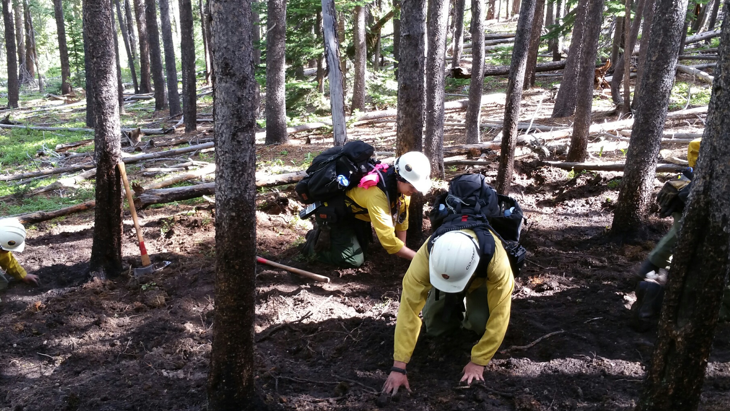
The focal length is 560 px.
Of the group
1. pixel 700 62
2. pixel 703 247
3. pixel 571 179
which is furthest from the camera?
pixel 700 62

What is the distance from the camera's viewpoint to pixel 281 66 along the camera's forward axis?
13152mm

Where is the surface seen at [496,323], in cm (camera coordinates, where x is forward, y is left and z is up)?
(409, -96, -86)

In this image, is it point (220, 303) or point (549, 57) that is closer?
point (220, 303)

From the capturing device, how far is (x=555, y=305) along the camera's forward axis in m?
5.49

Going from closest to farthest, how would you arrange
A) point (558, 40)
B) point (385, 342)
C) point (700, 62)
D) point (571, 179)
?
point (385, 342) < point (571, 179) < point (700, 62) < point (558, 40)

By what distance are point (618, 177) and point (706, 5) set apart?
14.0m

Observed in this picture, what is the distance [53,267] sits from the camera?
7396mm

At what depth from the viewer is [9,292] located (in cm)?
684

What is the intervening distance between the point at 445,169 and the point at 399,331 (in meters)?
6.08

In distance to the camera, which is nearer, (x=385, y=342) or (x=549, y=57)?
(x=385, y=342)

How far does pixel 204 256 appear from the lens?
750 cm

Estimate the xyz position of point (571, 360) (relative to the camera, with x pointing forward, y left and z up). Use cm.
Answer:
(450, -166, -124)

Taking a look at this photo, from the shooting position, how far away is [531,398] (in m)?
4.02

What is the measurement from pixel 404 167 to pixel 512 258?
1466 millimetres

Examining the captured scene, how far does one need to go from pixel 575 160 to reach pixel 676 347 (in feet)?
22.3

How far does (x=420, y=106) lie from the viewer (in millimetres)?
6682

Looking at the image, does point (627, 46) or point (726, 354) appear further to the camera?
point (627, 46)

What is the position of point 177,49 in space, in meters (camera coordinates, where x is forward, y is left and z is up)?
(56.13, 18.53, 15.44)

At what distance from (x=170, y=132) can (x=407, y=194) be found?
14.2 m

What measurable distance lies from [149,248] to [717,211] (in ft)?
22.9

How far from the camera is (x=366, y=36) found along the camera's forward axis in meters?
16.4

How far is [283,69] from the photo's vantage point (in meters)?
13.3
